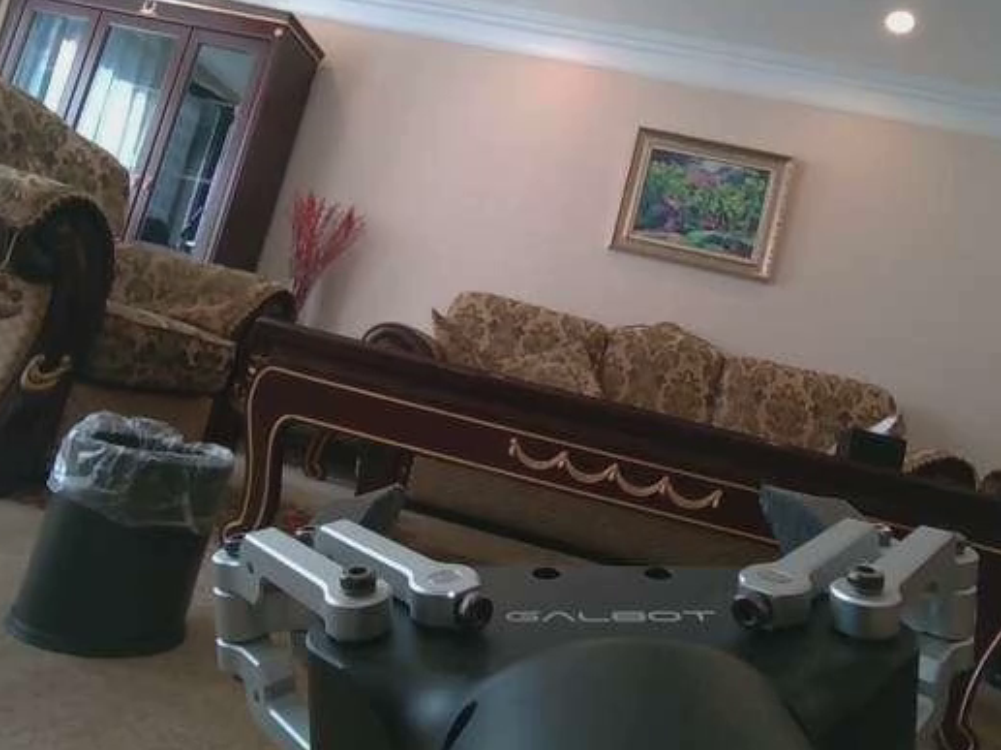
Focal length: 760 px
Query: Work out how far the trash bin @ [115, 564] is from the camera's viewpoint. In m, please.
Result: Seen from the camera, the trash bin @ [115, 564] lies at a depth of 0.990 metres.
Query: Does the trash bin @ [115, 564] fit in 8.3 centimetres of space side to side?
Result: No
